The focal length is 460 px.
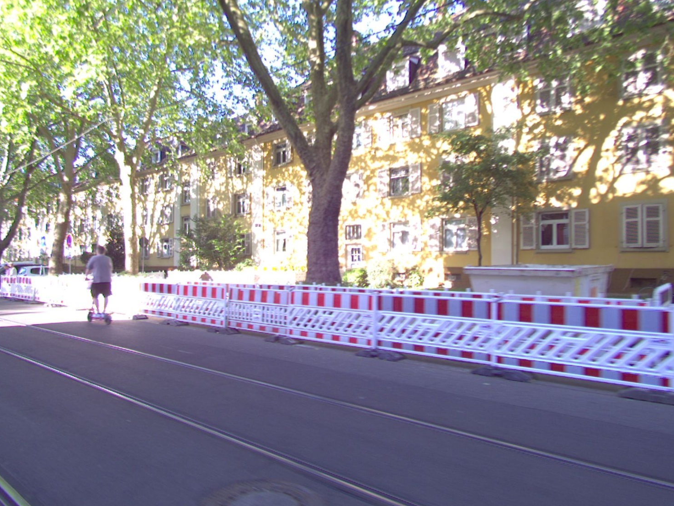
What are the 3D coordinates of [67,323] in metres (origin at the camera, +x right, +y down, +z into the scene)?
(-7.44, 1.88, 12.09)

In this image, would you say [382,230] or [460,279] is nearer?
[460,279]

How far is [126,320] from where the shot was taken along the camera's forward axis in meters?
12.9

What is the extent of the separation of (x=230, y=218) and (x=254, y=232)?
9.48 feet

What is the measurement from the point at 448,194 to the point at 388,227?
240 inches

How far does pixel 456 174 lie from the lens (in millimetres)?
18712

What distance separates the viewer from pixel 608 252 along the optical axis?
62.3ft

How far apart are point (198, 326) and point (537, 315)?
25.1 ft

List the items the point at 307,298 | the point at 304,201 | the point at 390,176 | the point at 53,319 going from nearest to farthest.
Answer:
the point at 307,298
the point at 53,319
the point at 390,176
the point at 304,201

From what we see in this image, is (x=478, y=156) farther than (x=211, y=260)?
No

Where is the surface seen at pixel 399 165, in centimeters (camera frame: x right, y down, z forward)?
(329, -454, 2482)

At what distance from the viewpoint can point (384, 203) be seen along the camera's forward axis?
25303 millimetres

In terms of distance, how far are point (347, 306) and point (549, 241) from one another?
18.5m

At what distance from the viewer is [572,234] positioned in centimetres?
2396

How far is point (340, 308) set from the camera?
8424 millimetres

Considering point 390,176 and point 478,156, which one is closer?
point 478,156

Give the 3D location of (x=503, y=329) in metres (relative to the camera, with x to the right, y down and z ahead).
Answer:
(2.92, 1.30, 8.27)

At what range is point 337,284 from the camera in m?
12.9

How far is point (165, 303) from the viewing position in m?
14.6

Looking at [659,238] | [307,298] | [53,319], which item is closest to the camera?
[307,298]

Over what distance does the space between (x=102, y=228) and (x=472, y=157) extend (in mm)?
41441

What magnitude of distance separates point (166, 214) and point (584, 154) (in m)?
32.6

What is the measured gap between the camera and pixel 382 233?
25298 mm
